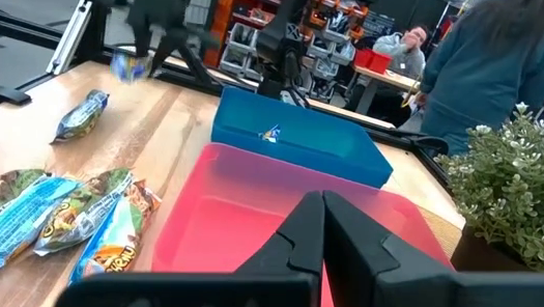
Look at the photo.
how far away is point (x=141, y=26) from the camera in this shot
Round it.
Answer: Close to 45 cm.
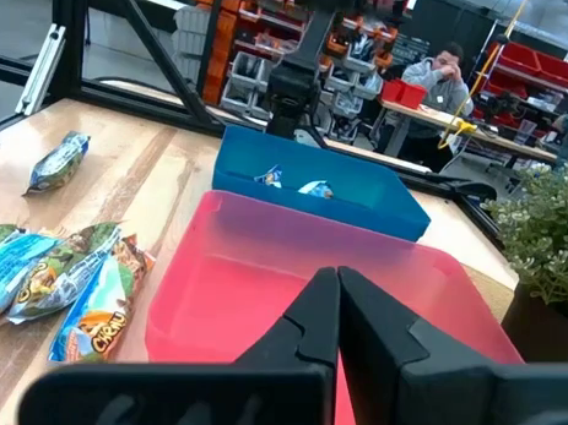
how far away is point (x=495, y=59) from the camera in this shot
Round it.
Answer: Close to 344 cm.
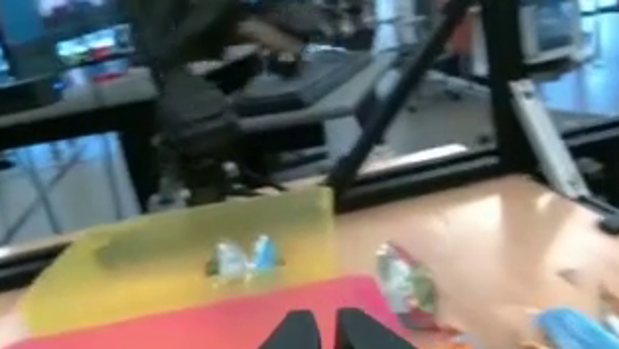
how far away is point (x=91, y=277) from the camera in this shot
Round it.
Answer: Close to 61 cm.
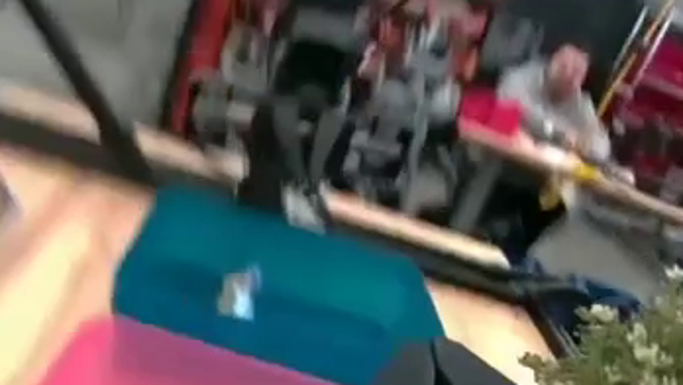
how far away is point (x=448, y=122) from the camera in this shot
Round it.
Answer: Close to 220 cm.
